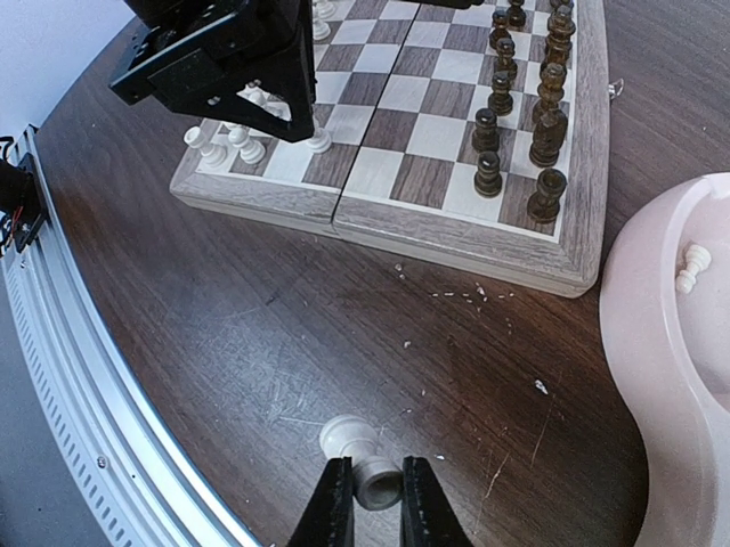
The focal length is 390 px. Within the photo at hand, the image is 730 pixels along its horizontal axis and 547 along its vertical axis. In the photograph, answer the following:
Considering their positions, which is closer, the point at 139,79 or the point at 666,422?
the point at 139,79

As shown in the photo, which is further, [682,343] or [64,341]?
[64,341]

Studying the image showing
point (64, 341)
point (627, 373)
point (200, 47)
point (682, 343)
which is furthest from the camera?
point (64, 341)

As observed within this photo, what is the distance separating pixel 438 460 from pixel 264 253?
0.166m

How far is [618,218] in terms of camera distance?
19.6 centimetres

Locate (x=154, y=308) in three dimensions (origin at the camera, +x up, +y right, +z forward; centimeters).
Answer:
(-2.8, -16.3, 26.0)

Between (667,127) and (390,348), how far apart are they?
243 mm

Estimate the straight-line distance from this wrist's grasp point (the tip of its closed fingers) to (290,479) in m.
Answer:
0.136

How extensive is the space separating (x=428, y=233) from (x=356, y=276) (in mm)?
54

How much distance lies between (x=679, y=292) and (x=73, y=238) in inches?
19.88

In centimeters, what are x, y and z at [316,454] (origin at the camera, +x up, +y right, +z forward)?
(-10.4, -3.0, 20.1)

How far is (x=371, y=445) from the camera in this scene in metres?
0.099

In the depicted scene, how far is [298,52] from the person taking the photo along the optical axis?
0.416ft

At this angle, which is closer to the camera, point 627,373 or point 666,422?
point 666,422

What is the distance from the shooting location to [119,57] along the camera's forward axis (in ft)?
1.387

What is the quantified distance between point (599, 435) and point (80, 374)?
1.262 feet

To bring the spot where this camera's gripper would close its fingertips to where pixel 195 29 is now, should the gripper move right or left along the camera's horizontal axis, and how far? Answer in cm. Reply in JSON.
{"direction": "left", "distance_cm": 5.7}

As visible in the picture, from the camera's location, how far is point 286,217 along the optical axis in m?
0.228

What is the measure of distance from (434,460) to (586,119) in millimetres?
213

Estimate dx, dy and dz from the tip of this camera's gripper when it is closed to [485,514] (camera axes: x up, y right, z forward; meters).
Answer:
(-0.074, 0.059, 0.078)

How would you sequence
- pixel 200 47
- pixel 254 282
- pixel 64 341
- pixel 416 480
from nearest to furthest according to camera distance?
pixel 416 480
pixel 200 47
pixel 254 282
pixel 64 341

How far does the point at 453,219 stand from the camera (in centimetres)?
19.5

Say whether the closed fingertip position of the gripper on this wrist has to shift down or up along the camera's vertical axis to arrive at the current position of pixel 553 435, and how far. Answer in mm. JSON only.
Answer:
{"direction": "down", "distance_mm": 31}

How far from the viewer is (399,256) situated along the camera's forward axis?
0.224m

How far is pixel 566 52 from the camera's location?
0.602 ft

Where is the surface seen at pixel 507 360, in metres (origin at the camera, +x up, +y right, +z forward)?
(-0.047, 0.072, 0.192)

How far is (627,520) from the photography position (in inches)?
5.77
